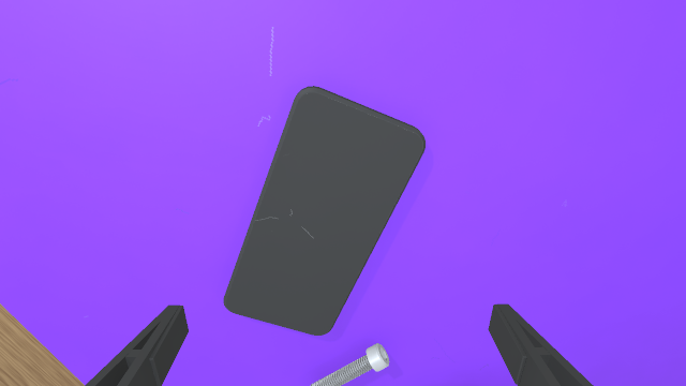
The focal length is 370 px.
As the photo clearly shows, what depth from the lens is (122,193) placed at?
0.196 meters

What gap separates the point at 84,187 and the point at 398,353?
0.216m

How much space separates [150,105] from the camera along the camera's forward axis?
17.8 centimetres

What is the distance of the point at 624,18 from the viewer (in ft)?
0.561

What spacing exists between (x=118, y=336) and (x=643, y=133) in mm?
329

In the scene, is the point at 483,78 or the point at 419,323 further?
the point at 419,323

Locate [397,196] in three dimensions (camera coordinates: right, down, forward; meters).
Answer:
(0.029, 0.002, 0.195)

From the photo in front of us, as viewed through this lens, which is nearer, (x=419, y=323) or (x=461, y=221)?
(x=461, y=221)

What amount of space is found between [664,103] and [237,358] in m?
0.290

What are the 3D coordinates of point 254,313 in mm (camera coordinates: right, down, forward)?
(-53, 73, 223)

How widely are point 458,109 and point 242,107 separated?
107 millimetres

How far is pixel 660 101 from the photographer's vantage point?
188mm

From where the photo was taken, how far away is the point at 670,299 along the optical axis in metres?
0.244

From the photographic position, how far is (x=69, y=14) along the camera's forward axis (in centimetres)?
16.1

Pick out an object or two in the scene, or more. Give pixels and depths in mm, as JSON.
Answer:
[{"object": "bolt", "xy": [357, 367], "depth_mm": 243}, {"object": "phone", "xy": [321, 210], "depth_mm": 196}]

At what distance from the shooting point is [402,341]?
0.817 ft

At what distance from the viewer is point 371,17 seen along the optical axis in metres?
0.166

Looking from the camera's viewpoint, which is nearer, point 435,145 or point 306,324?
point 435,145
